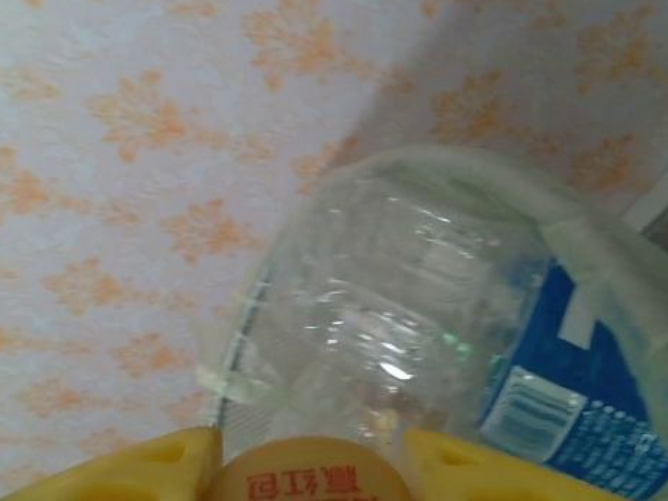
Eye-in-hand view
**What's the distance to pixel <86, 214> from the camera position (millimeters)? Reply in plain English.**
The estimated depth of pixel <86, 214> from the camera is 348 mm.

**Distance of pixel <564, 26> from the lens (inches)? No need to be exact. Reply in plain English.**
Relative to the camera, pixel <564, 26> sits at a depth of 13 in.

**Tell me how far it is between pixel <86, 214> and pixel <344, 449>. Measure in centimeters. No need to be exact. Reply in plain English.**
Pixel <86, 214> and pixel <344, 449> are 31 cm apart.

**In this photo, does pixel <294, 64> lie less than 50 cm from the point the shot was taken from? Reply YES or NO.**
YES

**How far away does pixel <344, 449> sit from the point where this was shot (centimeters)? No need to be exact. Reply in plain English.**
The range from the camera to pixel <344, 449> is 8 cm.

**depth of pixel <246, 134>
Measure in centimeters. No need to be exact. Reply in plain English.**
Relative to the camera, pixel <246, 134> sits at a depth of 33 cm.

